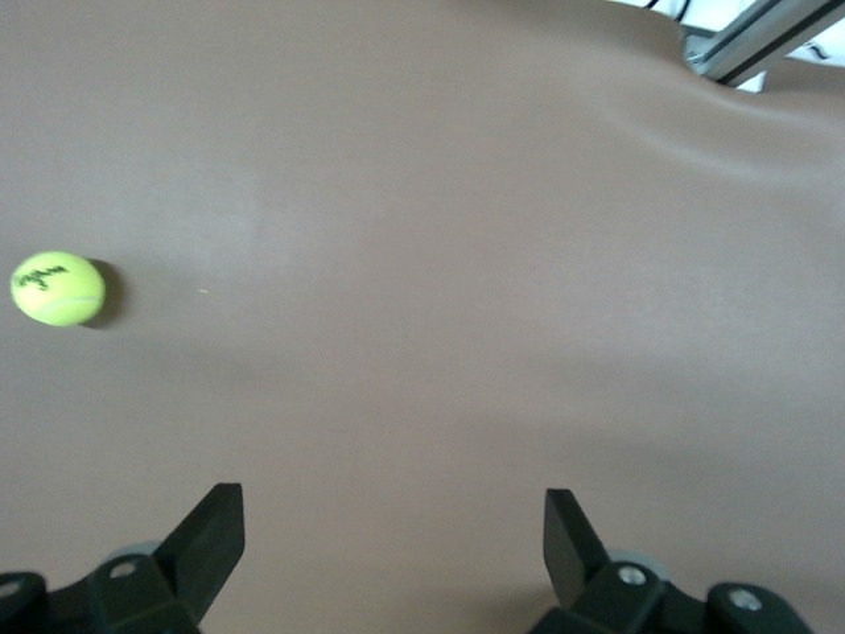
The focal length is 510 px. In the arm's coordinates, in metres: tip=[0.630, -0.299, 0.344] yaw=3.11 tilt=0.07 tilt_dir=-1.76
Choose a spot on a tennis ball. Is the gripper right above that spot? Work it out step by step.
Tennis ball: at (57, 287)
Going straight down, the gripper lands at: (413, 377)
Error right in the image ≈ -0.312 m
Error up in the image ≈ 0.093 m
Image right, in the arm's axes = (cos(yaw), sin(yaw)) = (cos(3.11), sin(3.11)) = (-1.000, 0.032)
Image up, in the arm's axes = (-sin(yaw), cos(yaw)) = (-0.032, -1.000)
Move = error right * image right + error up * image up = -0.312 * (-1.000, 0.032) + 0.093 * (-0.032, -1.000) = (0.309, -0.103) m
Target = tip + move = (0.630, -0.299) + (0.309, -0.103) = (0.939, -0.402) m
Distance to move = sqrt(0.309^2 + (-0.103)^2) = 0.326 m
Lined up (within 0.02 m)? 0.326 >= 0.02, so no
